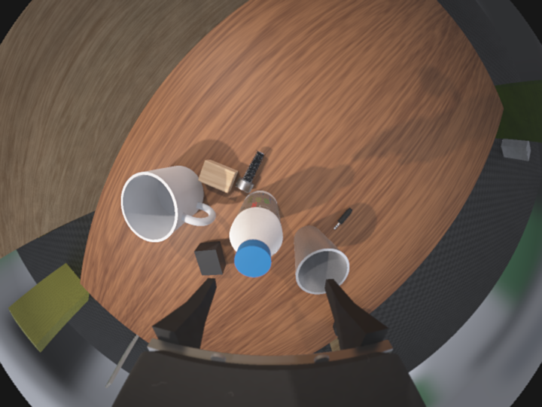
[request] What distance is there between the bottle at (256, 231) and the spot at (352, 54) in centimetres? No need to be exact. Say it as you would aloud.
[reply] Thirty-three centimetres.
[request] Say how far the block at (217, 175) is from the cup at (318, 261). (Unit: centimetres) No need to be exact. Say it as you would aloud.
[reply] Twenty centimetres.
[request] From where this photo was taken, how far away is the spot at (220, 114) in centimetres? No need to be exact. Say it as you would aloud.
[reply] Twenty-seven centimetres.
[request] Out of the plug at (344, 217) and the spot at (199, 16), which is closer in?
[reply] The plug at (344, 217).
